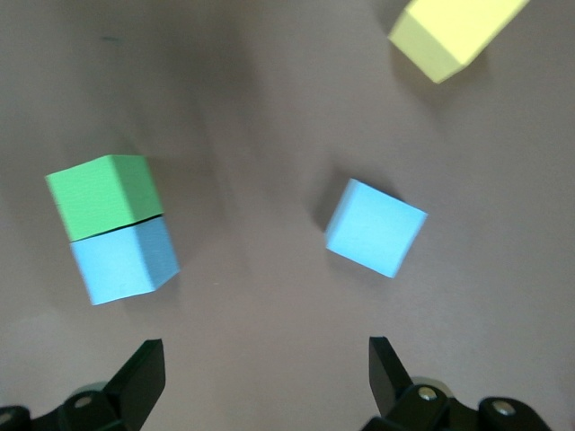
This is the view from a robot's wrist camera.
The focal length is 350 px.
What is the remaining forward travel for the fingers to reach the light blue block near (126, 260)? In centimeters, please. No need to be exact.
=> 13 cm.
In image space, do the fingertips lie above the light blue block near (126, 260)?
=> No.
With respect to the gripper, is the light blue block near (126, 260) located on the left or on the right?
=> Left.
